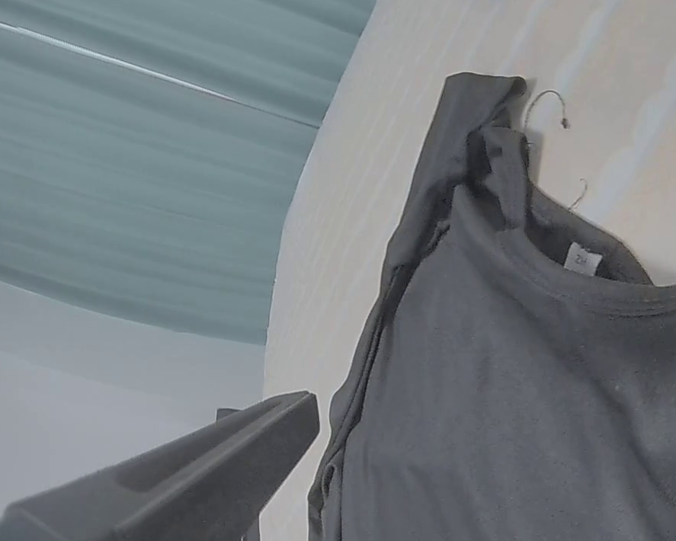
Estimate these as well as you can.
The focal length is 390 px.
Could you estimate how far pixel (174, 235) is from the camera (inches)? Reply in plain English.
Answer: Looking through the camera, pixel (174, 235) is about 82.5 inches away.
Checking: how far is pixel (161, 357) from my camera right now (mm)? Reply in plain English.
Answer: Along the camera's viewing axis, pixel (161, 357) is 2507 millimeters out.
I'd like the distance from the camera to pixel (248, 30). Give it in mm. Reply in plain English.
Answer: The distance between the lens and pixel (248, 30) is 1373 millimeters.
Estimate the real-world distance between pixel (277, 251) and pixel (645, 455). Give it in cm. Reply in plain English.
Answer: As the crow flies, pixel (277, 251) to pixel (645, 455) is 211.7 centimeters.
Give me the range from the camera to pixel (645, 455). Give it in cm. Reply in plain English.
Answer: The distance from the camera to pixel (645, 455) is 10.3 centimeters.
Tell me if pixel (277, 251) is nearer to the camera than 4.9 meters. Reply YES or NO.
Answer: YES.
